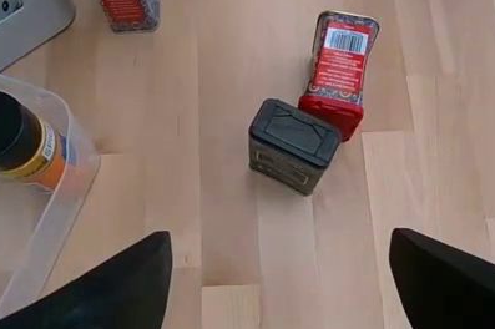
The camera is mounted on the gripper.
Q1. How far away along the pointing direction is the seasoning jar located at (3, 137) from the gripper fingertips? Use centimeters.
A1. 13.5

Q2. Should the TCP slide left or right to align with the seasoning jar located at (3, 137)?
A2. left

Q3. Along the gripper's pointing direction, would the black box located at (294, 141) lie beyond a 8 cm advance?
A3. Yep

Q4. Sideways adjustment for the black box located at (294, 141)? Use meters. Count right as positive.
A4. +0.025

